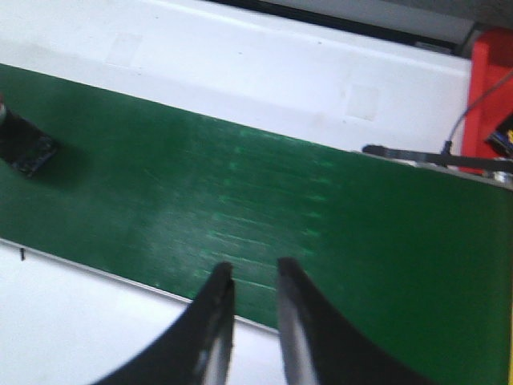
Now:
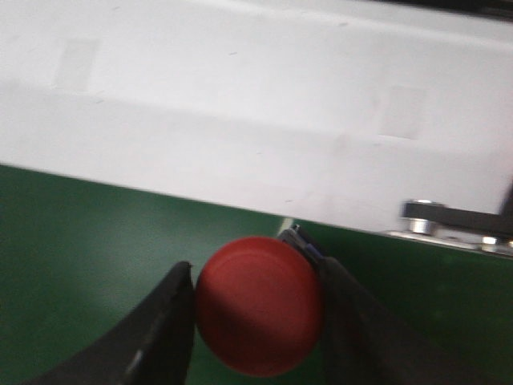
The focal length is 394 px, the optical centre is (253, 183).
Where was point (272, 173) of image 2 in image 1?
hidden
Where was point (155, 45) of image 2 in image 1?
[185, 43]
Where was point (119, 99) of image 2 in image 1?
[152, 75]
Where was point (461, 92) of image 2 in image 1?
[402, 93]
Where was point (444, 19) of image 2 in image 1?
[392, 47]
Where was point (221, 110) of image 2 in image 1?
[229, 88]
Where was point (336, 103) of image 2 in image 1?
[313, 92]
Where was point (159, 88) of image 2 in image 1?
[184, 70]
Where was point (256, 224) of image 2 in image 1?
[251, 135]
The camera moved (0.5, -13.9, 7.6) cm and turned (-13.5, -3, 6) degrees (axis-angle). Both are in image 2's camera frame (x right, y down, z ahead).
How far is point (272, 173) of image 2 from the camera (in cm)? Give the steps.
Same point in image 1: hidden, so can't triangulate
Depth ≈ 30.8 cm
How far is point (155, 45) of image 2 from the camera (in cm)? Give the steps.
Same point in image 1: (185, 43)
Lens distortion: small
Corrected for the turn = (185, 43) rotated by (13.5, 3, -6) degrees = (178, -63)
Disparity in y = -63 - 45 = -108 px
Pixels from centre = -63 - 183 = -246 px
Depth = (focal length * move down - pixels from centre * move ahead) / disparity = (394 * (-13.9) - (-246) * 7.6) / (-108) = (-5476.6 - (-1869.6)) / (-108) = -3607 / (-108) = 33.4 cm
